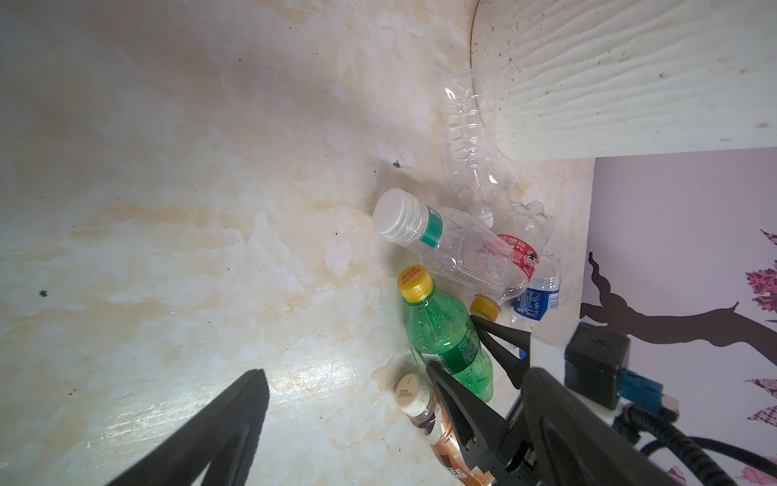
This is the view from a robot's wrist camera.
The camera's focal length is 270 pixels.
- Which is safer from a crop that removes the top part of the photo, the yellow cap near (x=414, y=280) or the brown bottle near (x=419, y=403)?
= the brown bottle
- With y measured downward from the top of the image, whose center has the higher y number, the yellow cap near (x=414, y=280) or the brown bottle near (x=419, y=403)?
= the brown bottle
